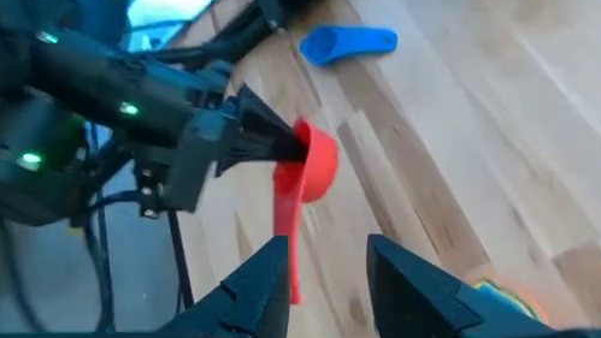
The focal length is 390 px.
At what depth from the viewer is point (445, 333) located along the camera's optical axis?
6.2cm

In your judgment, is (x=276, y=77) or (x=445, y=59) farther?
(x=276, y=77)

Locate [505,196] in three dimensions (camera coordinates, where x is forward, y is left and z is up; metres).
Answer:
(0.382, -0.200, -0.027)

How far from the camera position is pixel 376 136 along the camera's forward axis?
48.1cm

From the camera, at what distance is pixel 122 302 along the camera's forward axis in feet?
7.051

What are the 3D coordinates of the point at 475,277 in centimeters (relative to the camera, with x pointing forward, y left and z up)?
(37.8, -17.1, -10.6)

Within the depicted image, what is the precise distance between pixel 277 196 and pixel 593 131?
0.963 ft

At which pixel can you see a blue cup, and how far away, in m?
[348, 45], 0.516 m

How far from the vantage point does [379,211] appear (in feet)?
1.484

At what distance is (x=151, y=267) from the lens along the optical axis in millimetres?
2090

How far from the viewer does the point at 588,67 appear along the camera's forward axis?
37.1cm

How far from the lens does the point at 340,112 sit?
521 mm

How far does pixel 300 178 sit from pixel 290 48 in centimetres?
37.0

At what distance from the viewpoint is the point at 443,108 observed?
442 mm

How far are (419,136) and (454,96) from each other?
0.186 ft

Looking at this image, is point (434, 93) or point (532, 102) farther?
point (434, 93)

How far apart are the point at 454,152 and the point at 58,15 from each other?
1.232ft

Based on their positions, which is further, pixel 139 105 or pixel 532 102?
pixel 532 102
